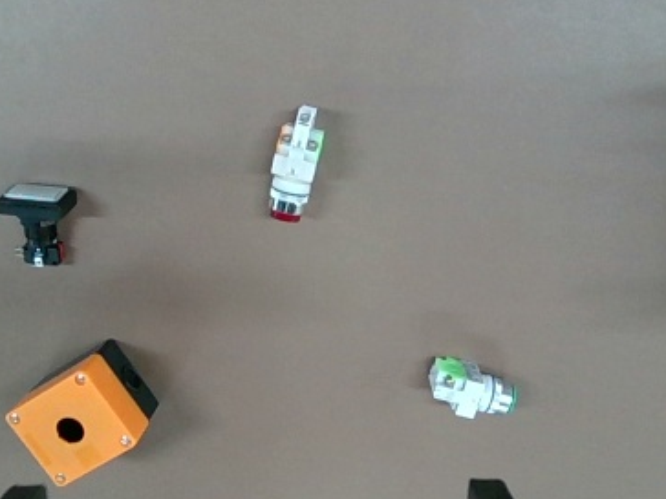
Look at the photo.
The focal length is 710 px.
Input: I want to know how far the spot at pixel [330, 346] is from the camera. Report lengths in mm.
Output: 565 mm
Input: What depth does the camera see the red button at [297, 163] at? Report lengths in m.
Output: 0.492 m
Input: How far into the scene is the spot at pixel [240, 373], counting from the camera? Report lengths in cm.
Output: 57.5 cm
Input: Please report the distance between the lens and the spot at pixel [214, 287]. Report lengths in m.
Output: 0.555 m
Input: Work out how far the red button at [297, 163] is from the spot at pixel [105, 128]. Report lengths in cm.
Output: 15.2 cm
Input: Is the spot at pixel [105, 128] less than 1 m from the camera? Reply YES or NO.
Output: YES
